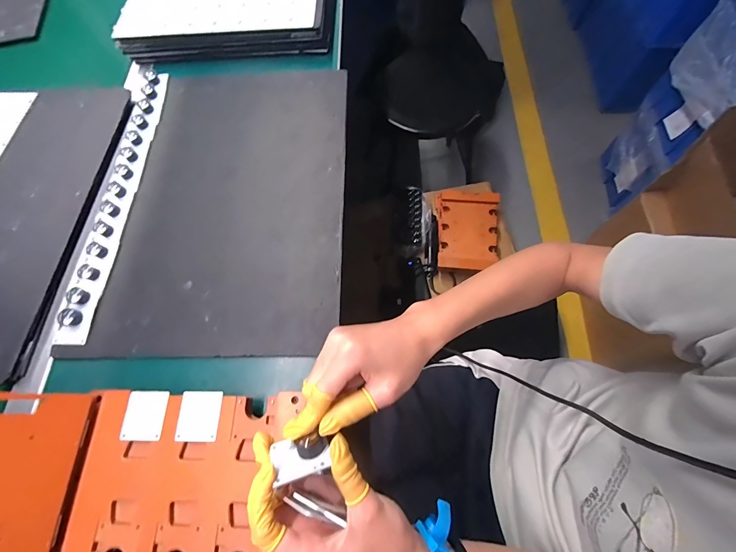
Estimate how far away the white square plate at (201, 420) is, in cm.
36.0
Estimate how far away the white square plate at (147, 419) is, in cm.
36.0
